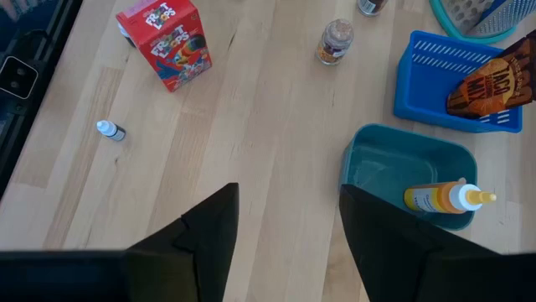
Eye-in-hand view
The yellow-orange bottle is the target. How far do I shift sideways and vertically to align? (in inches)
Answer:
right by 7.2 and down by 3.9
Compute the distance between the fingertips and the brown packet. (in inches) Leave out the unit.
Answer:
14.5
For the next grasp on the red carton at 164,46, shift left or shift right?
Answer:
left
What direction, left or right, puts the gripper in line with the grey tray at 402,171?
Answer:
right
How far is the blue tray at 457,80 from the end of the gripper fingers? (in inches) Leave out the unit.
Answer:
16.7
